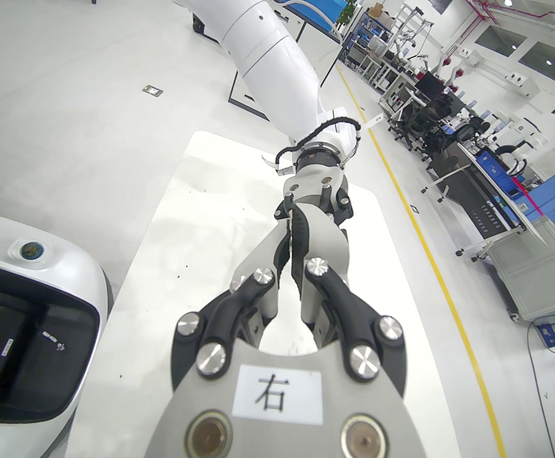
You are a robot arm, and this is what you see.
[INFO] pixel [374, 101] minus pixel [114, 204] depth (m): 3.76
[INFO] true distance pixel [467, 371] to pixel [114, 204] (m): 2.53
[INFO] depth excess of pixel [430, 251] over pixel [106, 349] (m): 1.83
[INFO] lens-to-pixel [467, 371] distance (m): 1.33
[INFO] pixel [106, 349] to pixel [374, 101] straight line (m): 5.98
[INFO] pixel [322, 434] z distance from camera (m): 0.05
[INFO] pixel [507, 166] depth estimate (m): 2.72
